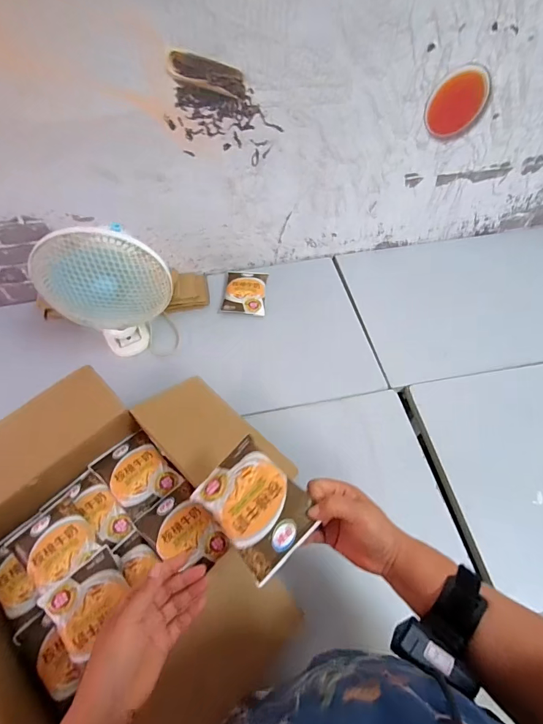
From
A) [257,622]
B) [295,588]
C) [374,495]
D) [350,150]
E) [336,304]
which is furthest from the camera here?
[336,304]

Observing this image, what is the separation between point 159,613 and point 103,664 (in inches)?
3.27

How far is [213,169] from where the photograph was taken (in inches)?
28.78

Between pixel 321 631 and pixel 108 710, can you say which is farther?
pixel 321 631

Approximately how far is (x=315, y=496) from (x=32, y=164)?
2.386ft

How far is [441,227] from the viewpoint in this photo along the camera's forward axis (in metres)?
0.98

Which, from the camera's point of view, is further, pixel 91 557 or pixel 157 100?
pixel 157 100

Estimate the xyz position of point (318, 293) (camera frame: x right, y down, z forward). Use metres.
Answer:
(0.111, -0.164, 0.909)

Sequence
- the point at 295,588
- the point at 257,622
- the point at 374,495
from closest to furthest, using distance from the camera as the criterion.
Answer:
1. the point at 257,622
2. the point at 295,588
3. the point at 374,495

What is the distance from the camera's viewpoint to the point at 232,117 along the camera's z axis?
664mm

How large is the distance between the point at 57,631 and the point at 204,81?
82.7cm

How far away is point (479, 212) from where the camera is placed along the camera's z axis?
964mm

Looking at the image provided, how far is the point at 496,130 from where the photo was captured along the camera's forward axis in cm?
78.1

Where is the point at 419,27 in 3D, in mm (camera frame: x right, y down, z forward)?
(237, -536, 613)

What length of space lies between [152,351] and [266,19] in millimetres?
600

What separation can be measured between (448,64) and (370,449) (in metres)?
0.69

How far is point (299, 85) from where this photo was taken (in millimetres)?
643

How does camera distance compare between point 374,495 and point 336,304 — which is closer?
point 374,495

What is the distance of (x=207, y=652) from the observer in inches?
18.07

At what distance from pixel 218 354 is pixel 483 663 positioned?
26.50 inches

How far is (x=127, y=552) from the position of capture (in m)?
0.56

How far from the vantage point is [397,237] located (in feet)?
3.20

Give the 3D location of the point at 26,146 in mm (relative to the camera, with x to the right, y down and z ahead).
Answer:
(-417, -367, 651)
